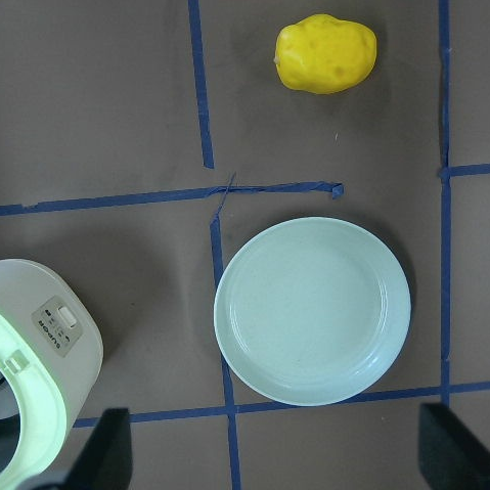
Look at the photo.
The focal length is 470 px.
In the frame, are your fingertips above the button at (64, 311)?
No.
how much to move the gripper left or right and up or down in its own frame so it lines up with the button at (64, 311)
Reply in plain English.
The in-plane displacement from the gripper axis to the button at (64, 311) amounts to 16.5 cm left and 2.5 cm down.
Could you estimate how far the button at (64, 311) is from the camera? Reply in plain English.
The photo places the button at (64, 311) at a depth of 41.9 cm.
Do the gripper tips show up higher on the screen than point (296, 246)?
No.
